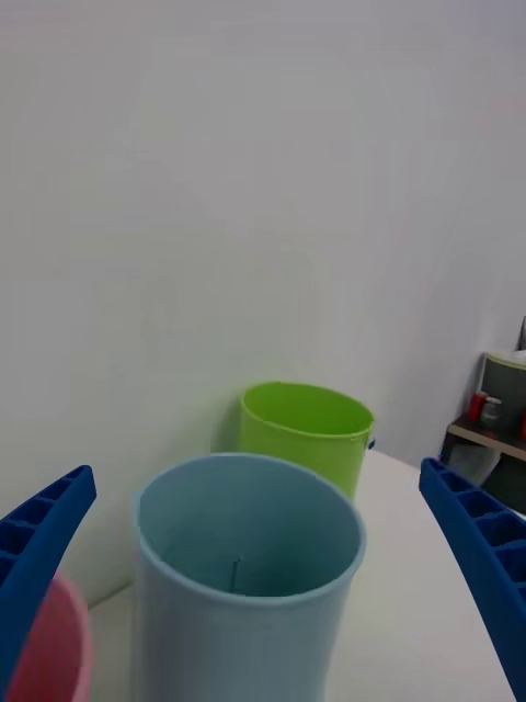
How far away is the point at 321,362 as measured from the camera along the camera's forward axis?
2.191 ft

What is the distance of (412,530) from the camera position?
686 mm

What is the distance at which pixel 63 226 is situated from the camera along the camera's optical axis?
33.5cm

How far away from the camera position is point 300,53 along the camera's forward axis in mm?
464

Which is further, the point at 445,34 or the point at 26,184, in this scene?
the point at 445,34

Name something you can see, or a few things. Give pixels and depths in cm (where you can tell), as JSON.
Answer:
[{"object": "light blue bin", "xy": [240, 613], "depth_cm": 24.7}, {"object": "lime green bin", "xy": [313, 428]}, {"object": "pink bin", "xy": [55, 646], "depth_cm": 23.8}]

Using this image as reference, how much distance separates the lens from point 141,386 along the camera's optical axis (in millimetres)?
432

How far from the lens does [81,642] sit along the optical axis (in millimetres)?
213

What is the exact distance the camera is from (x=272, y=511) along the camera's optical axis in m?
0.39

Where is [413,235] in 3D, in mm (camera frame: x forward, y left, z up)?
(776, -275, 213)

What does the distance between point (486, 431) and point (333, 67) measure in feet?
4.16

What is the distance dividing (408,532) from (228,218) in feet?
1.80

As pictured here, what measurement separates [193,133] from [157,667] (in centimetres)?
43.5

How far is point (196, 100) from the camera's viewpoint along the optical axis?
1.279ft

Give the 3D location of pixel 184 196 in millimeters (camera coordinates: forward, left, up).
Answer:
(409, 73, 149)

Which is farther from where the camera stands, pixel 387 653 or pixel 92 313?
pixel 387 653

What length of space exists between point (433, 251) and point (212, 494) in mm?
692

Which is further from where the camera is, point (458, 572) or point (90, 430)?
point (458, 572)
